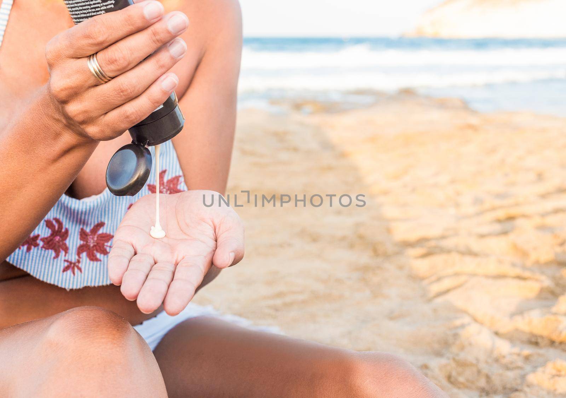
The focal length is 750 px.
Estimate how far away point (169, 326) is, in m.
0.664
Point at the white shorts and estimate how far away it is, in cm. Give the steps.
Location: (190, 311)
Endpoints: (133, 327), (278, 328)
Size in the image = √((278 - 133)² + (328 - 327)²) = 145 px
True size ≈ 12.7 cm
Depth = focal length × true size / size in the image = 750 × 12.7 / 145 = 65.7 cm
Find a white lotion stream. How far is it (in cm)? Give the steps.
Location: (157, 226)
Endpoints: (156, 146), (157, 238)
Size in the image = √((157 - 156)² + (238 - 146)²) = 92 px
True size ≈ 6.5 cm
Depth = focal length × true size / size in the image = 750 × 6.5 / 92 = 53.0 cm
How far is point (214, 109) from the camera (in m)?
0.688
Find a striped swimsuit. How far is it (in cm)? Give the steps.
Location: (86, 230)
Endpoints: (30, 273), (178, 161)
Size in the image = √((178 - 30)² + (273 - 161)²) = 186 px
True size ≈ 14.9 cm
Depth = focal length × true size / size in the image = 750 × 14.9 / 186 = 60.1 cm
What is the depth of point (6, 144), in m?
0.492
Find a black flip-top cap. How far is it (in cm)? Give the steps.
Location: (128, 170)
Endpoints: (116, 195), (142, 144)
Size in the image = √((142 - 116)² + (195 - 144)²) = 57 px
True size ≈ 3.8 cm
Depth = focal length × true size / size in the image = 750 × 3.8 / 57 = 50.0 cm
